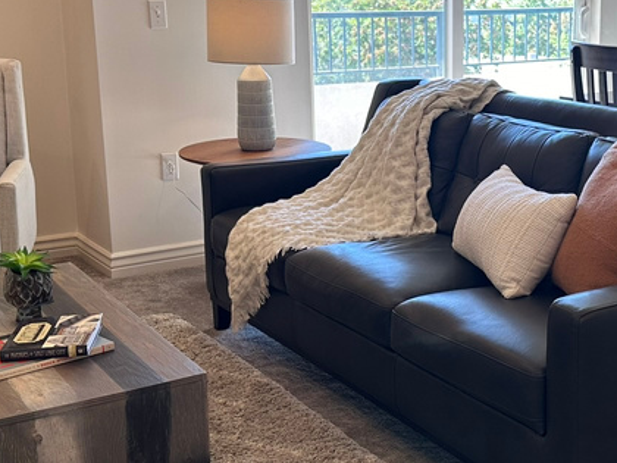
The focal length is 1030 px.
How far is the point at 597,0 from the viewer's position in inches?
212

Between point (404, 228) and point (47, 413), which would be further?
point (404, 228)

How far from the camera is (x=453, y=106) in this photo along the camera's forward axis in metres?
3.46

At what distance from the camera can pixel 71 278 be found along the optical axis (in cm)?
296

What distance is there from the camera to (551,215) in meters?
2.56

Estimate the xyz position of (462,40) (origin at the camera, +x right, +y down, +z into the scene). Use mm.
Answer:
(778, -972, 5144)

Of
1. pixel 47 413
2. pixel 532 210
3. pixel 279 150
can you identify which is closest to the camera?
pixel 47 413

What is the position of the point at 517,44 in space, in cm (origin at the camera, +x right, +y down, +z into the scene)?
(110, -99, 531)

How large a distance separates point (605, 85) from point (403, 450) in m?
1.92

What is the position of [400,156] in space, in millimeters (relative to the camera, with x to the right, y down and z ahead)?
(307, -249, 3404)

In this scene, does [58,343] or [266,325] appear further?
[266,325]

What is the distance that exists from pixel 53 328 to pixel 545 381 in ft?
3.64

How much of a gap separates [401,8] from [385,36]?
162 mm

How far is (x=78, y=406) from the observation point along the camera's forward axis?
6.92 ft

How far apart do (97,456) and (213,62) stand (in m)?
2.43

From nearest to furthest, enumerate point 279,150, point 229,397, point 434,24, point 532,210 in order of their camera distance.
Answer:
point 532,210
point 229,397
point 279,150
point 434,24

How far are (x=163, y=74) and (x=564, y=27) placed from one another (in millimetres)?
2291

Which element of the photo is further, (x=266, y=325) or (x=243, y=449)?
(x=266, y=325)

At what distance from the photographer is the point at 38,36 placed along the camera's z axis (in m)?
4.60

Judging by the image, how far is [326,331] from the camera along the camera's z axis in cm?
297

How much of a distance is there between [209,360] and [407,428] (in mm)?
823

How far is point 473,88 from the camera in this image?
3480 millimetres

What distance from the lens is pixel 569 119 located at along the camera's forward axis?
315 centimetres
